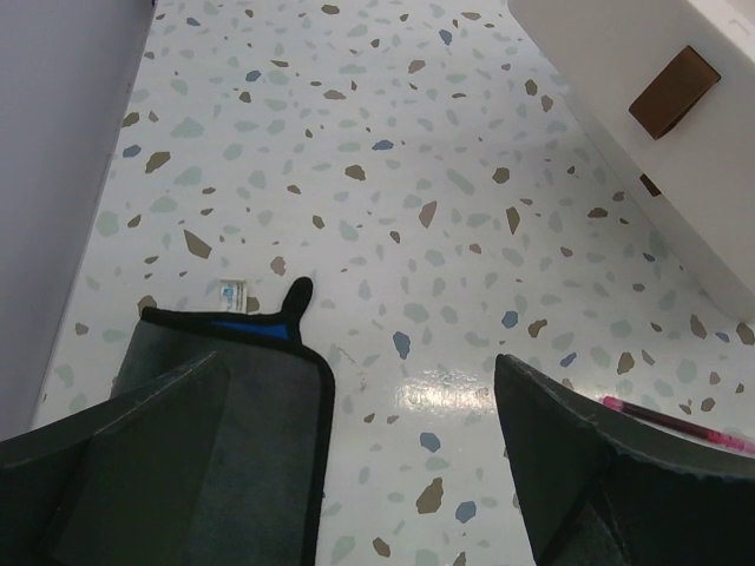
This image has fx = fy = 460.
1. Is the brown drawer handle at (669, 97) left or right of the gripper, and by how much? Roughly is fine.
Close to 0.14 m right.
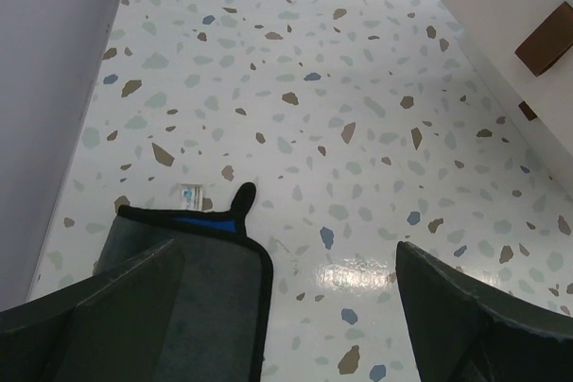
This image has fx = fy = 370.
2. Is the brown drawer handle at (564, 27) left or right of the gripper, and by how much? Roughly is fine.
Close to 0.15 m right.
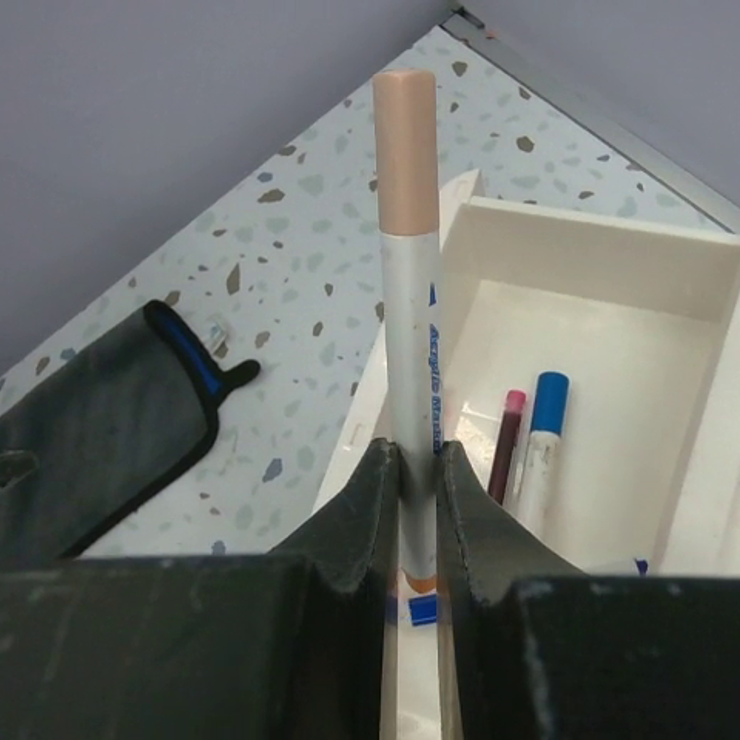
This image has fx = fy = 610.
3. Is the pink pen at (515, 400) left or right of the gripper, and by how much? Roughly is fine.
Close to 0.05 m right.
